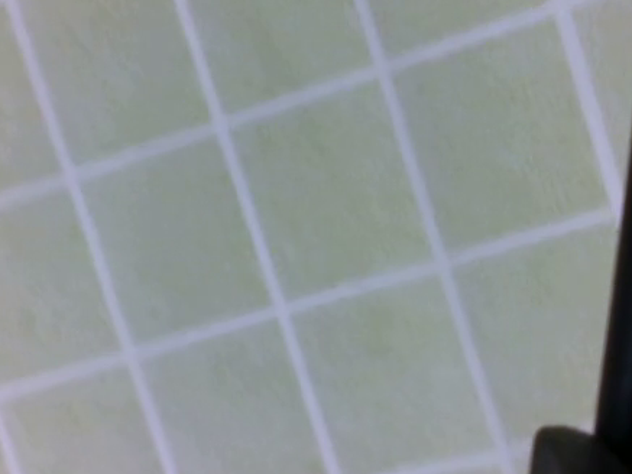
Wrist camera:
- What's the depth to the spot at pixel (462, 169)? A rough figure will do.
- Somewhere near 0.20 m.
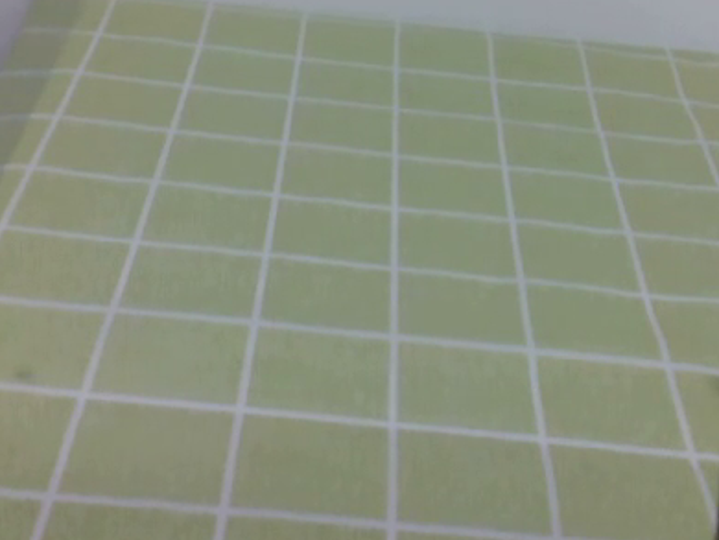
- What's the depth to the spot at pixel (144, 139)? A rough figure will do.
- Somewhere near 0.48 m.
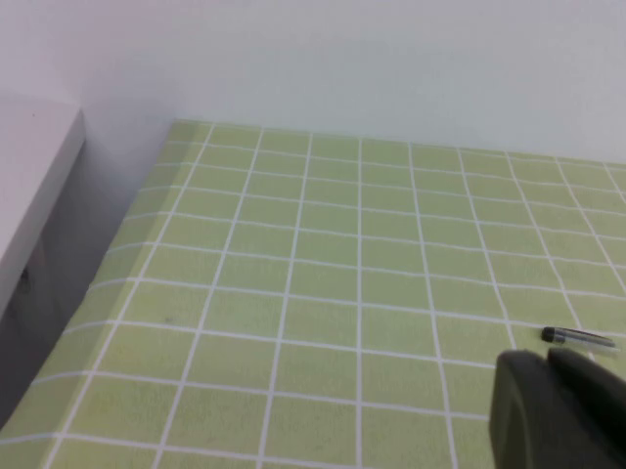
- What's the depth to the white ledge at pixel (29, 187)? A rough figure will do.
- Somewhere near 0.47 m.
